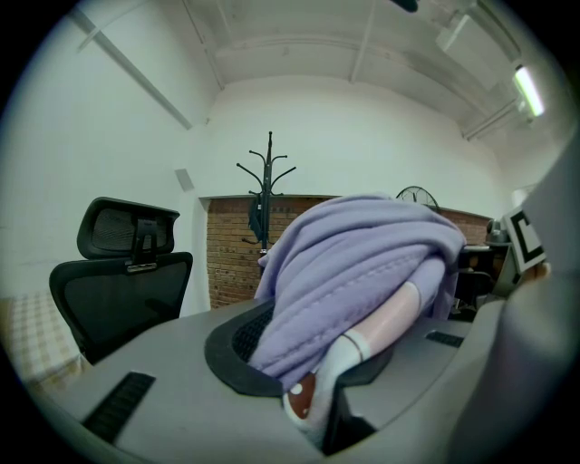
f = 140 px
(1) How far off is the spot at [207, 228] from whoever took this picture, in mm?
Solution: 1313 mm from the camera.
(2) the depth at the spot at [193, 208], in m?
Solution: I'd estimate 1.133 m.
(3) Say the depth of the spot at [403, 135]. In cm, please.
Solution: Its depth is about 107.0 cm.
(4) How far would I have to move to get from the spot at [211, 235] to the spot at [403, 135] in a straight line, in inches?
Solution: Around 92.7 in.
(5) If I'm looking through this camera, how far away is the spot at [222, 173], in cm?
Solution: Depth: 116.4 cm.
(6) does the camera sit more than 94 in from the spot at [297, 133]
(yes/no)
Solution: No.
